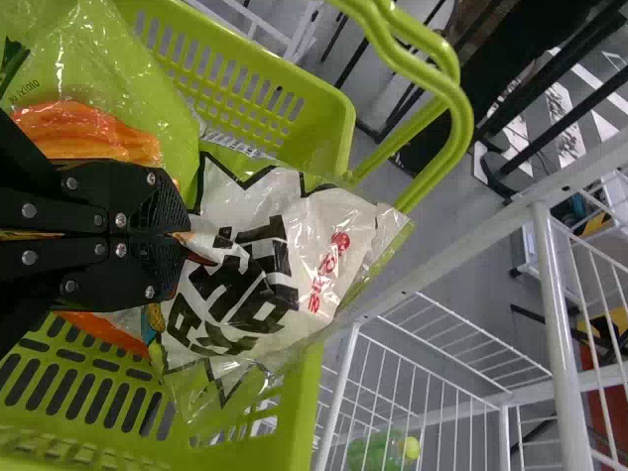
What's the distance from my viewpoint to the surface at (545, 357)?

5.6 feet.

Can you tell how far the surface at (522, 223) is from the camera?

1.0 feet.

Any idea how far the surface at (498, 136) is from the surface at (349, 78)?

3.8 feet.

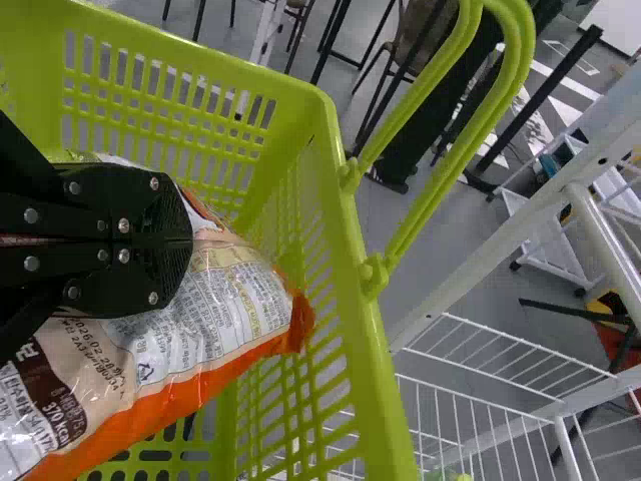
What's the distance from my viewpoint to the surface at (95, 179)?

0.4 feet.

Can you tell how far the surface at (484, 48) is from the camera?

4.9 feet.

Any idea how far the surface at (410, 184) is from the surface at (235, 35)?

4.2 feet.

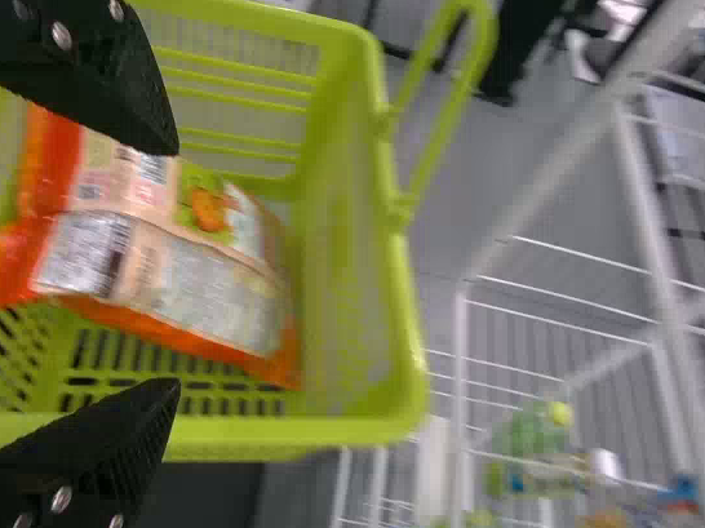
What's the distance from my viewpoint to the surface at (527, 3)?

5.2 feet.

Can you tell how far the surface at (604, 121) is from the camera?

1.2 feet.

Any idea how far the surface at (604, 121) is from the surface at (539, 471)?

1.6 feet.

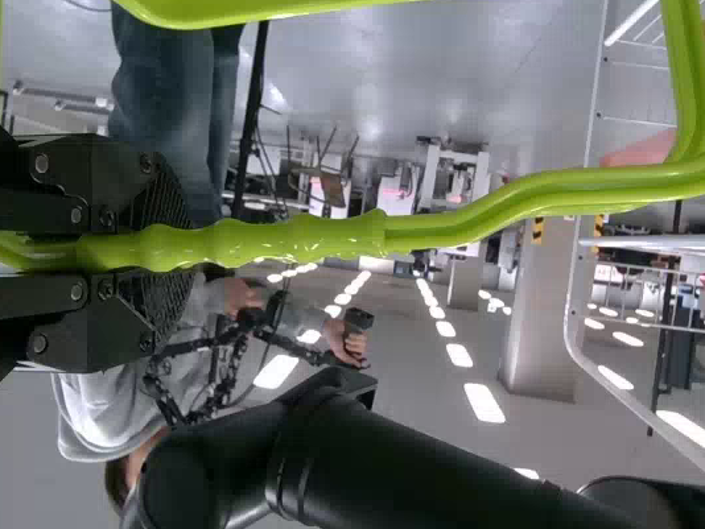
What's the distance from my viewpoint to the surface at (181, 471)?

1.1 feet.

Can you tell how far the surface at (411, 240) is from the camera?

0.6 feet.

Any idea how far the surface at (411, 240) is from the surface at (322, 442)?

0.7 feet.

